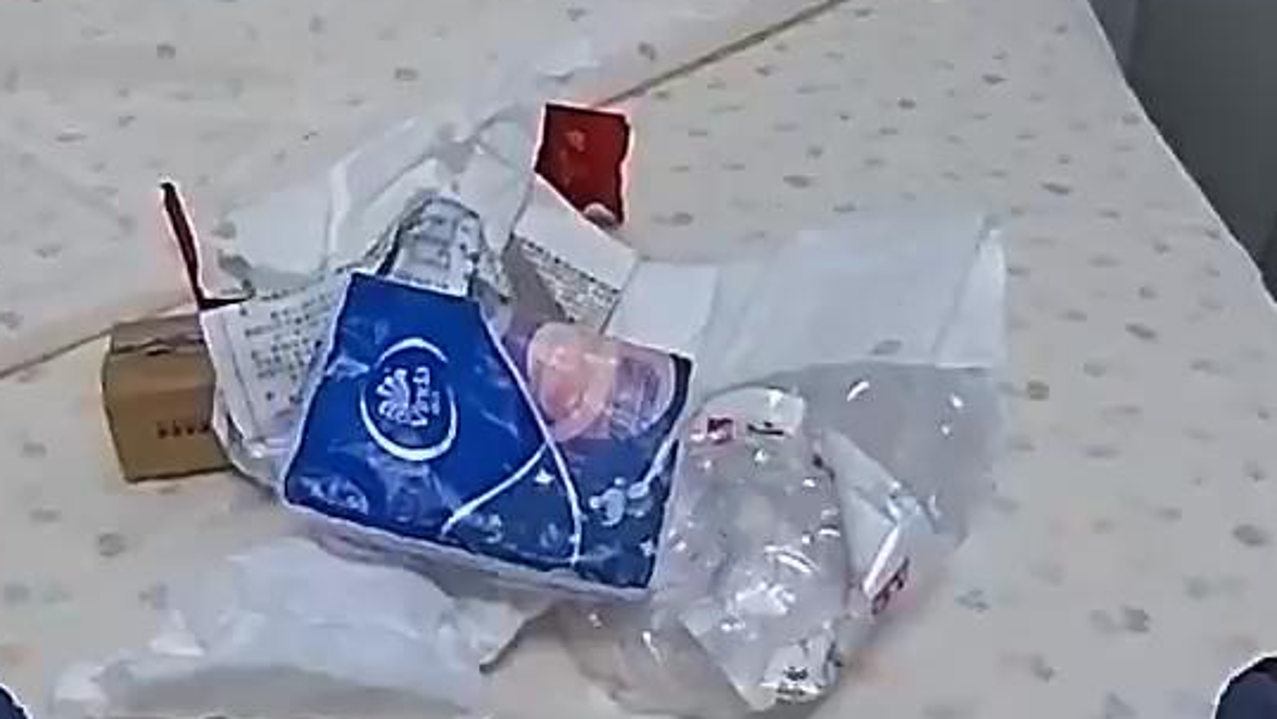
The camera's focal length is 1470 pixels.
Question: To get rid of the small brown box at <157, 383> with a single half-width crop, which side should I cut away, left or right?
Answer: left

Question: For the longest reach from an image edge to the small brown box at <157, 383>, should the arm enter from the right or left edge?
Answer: right

